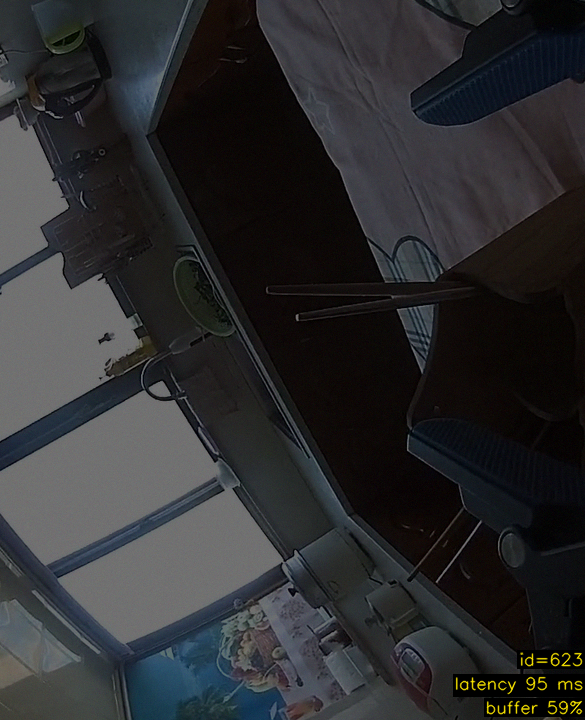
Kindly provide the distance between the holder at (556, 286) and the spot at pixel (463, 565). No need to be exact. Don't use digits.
One hundred twenty-three centimetres

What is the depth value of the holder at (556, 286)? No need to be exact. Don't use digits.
Eighteen centimetres

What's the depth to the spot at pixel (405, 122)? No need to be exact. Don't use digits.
Thirty-six centimetres

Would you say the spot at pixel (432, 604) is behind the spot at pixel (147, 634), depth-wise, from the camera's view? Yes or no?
No

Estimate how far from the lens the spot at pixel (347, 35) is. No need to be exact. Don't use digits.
Thirty-four centimetres

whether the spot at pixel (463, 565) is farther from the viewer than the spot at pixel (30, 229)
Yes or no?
No

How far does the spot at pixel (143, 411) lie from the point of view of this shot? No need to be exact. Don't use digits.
One hundred ninety-four centimetres

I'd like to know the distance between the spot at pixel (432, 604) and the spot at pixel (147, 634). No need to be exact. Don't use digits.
One hundred sixty-six centimetres

